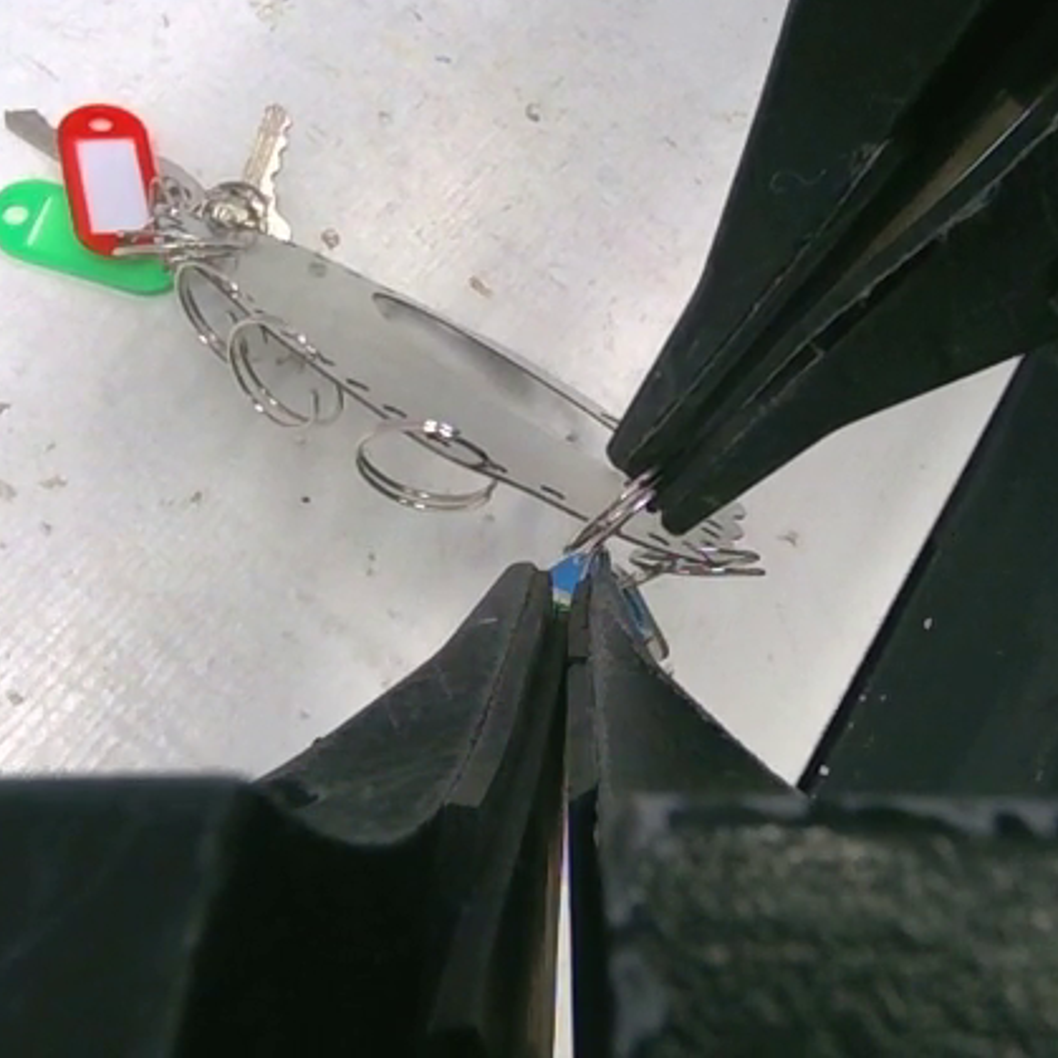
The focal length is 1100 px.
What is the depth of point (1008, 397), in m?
0.368
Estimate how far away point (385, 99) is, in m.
0.320
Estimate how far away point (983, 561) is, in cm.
34.4
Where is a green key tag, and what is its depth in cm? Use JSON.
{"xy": [31, 213], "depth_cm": 27.6}
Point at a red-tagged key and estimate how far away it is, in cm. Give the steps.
Location: (107, 160)
Endpoints: (65, 187), (154, 169)
Span in the image = √((154 - 65)² + (187 - 169)²) = 91 px
Physical span ≈ 2.2 cm
Distance = focal length · physical span / span in the image = 1100 · 2.2 / 91 = 26.6 cm
